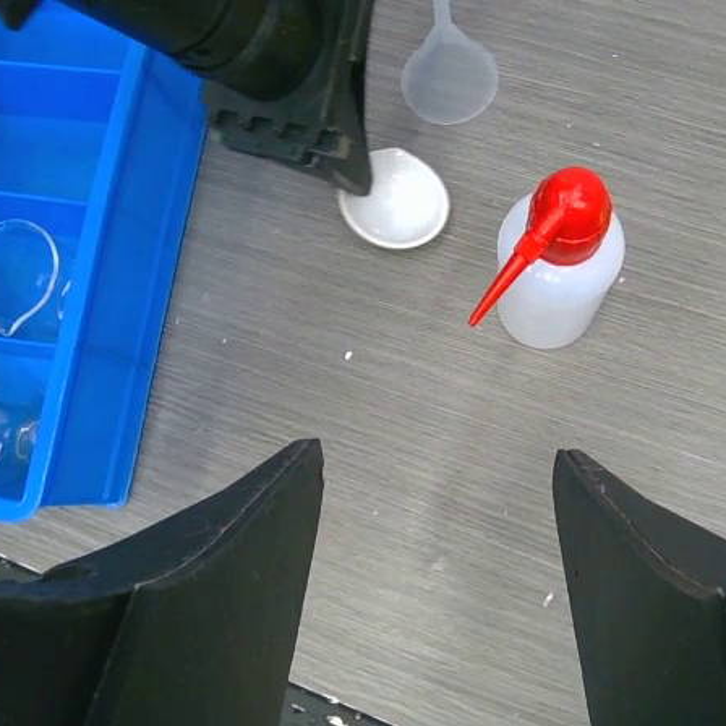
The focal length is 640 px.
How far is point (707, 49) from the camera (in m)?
0.408
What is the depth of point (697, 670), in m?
0.064
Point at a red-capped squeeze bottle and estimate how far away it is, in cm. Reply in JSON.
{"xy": [561, 235], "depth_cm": 25.1}
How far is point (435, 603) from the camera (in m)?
0.365
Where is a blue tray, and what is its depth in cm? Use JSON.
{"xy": [64, 128], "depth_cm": 42.8}
